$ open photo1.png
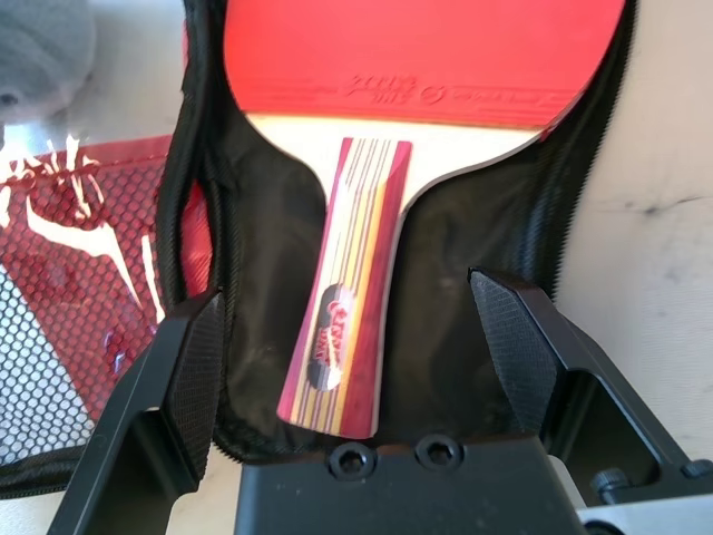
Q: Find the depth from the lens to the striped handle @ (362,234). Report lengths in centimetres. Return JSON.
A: {"value_cm": 15.7}
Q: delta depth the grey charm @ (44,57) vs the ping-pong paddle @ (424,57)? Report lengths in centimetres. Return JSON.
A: {"value_cm": 3.2}
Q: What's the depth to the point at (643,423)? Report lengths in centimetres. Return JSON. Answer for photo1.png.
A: {"value_cm": 6.7}
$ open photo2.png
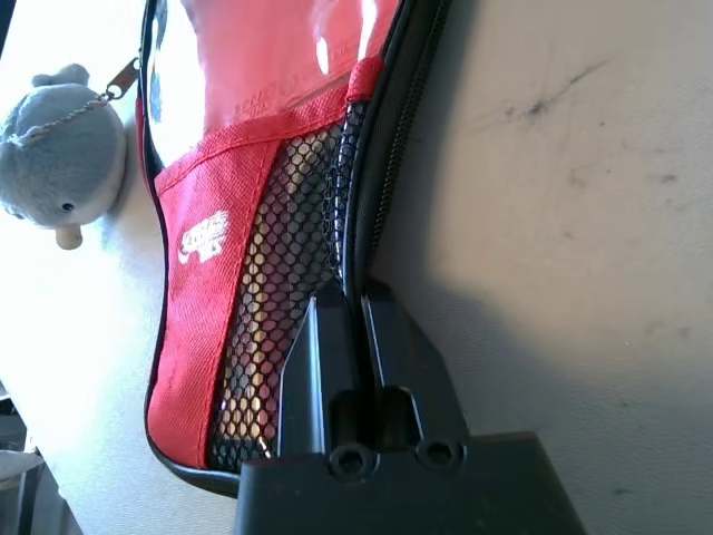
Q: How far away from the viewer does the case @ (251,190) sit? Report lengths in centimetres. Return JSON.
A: {"value_cm": 15.9}
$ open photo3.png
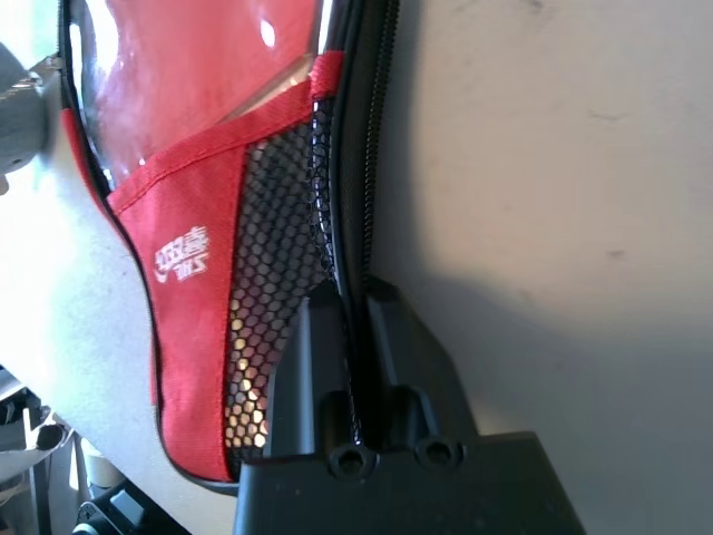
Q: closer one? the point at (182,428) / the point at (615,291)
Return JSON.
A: {"value": "point at (615,291)"}
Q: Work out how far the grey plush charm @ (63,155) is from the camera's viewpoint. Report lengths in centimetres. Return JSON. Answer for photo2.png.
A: {"value_cm": 25.2}
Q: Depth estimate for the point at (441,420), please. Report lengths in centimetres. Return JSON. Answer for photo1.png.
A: {"value_cm": 15.9}
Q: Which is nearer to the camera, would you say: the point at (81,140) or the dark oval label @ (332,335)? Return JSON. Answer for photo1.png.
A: {"value": "dark oval label @ (332,335)"}
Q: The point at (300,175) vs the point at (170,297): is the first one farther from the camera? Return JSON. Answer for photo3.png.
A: {"value": false}
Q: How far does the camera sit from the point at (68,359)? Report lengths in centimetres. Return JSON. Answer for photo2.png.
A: {"value_cm": 28.7}
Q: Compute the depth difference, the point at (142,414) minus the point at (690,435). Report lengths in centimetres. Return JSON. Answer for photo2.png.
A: {"value_cm": 12.9}
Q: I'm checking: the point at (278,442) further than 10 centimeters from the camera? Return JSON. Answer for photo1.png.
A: {"value": true}
